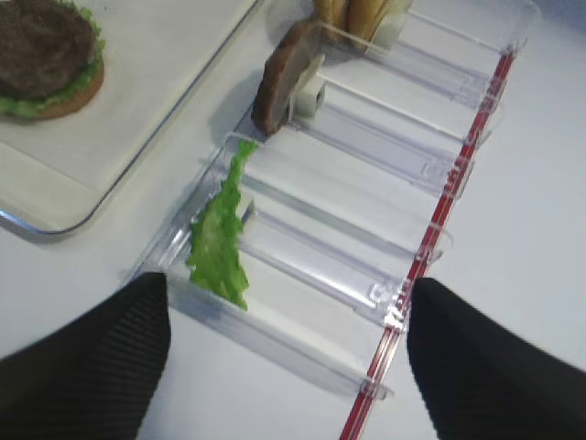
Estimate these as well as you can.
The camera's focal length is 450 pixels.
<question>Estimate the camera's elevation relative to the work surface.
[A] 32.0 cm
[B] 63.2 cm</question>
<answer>[A]</answer>
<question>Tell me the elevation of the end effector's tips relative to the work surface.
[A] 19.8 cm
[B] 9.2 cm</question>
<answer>[A]</answer>
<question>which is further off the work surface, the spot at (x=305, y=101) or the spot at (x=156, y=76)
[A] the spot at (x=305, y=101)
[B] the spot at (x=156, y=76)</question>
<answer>[A]</answer>
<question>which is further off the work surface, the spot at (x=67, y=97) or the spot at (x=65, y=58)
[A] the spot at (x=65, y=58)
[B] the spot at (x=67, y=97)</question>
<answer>[A]</answer>
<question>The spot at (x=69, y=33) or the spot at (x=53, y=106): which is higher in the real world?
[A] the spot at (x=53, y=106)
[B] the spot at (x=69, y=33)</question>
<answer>[B]</answer>
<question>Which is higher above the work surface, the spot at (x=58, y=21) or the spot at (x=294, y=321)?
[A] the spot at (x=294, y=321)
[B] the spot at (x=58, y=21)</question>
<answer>[B]</answer>
